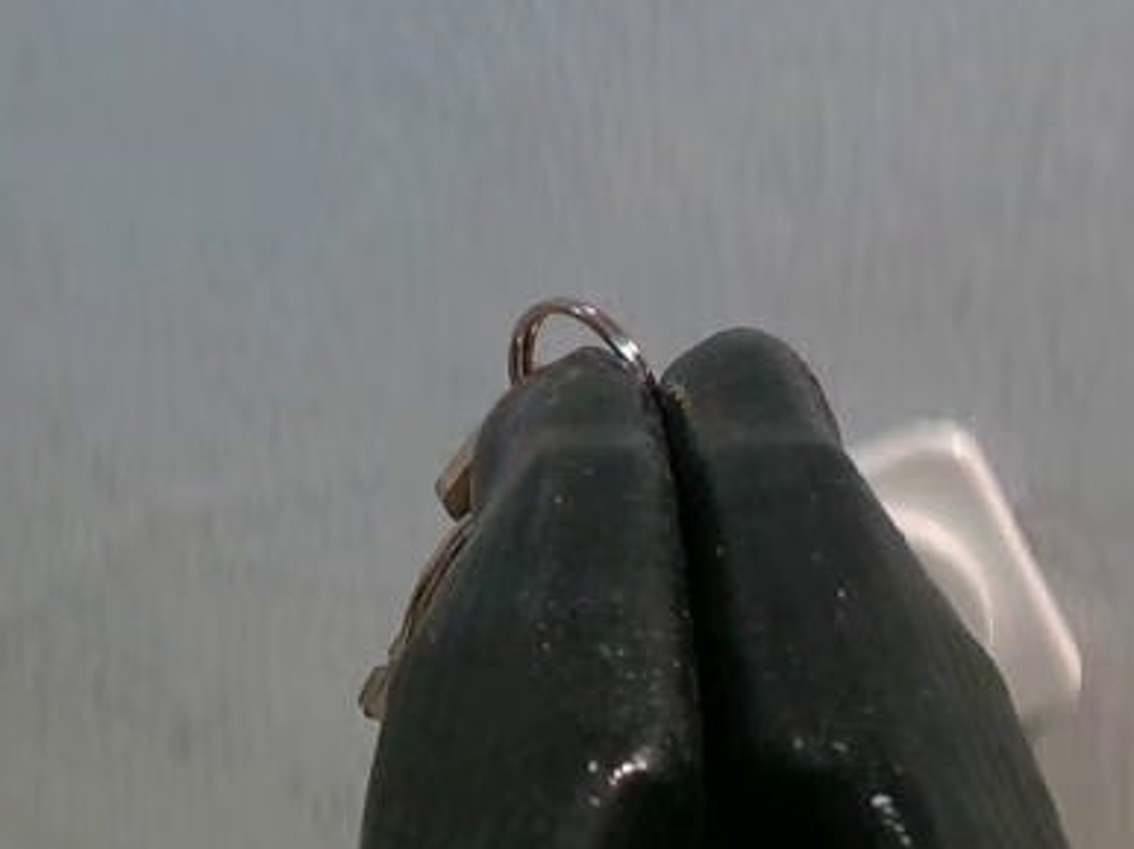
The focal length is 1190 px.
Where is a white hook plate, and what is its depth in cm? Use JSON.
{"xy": [985, 553], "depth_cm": 15.5}
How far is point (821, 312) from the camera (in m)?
0.162
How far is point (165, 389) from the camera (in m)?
0.201
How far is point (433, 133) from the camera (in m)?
0.178
